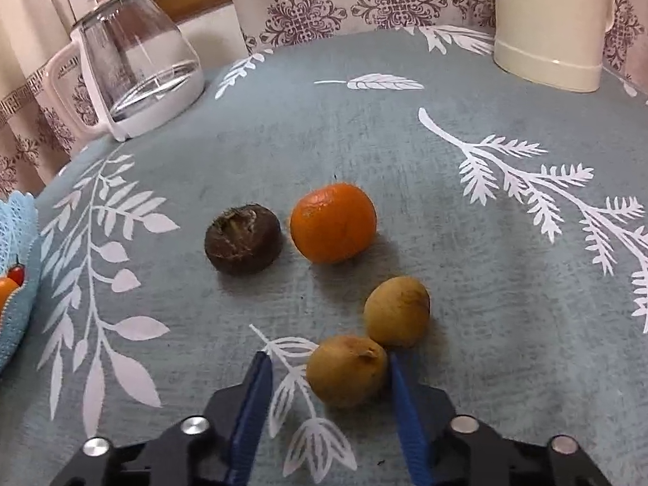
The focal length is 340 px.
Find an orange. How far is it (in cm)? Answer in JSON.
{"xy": [331, 222], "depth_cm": 14.5}
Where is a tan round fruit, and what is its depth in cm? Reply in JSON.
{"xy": [346, 371], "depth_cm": 11.0}
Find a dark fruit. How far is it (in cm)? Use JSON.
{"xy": [244, 240], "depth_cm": 16.1}
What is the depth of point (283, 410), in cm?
12.6
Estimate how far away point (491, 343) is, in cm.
12.3
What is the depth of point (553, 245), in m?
0.142
